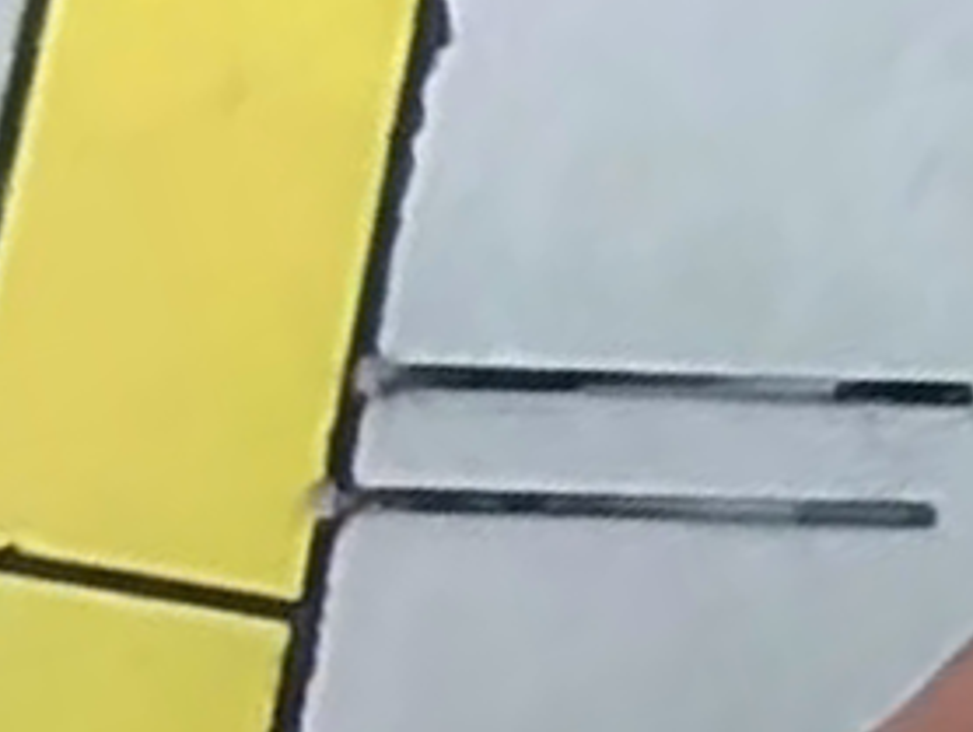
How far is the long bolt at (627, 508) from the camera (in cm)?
54.1
